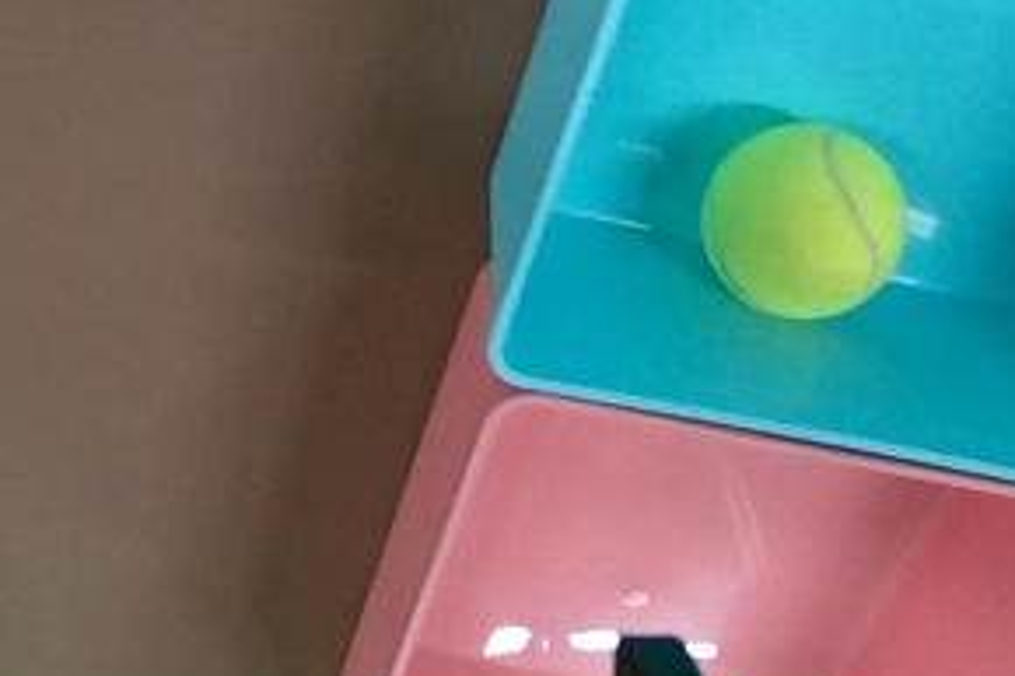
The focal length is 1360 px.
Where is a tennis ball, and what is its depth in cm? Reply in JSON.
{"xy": [803, 222], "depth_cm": 44.1}
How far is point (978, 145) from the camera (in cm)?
48.8
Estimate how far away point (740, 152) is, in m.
0.46
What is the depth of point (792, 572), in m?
0.58
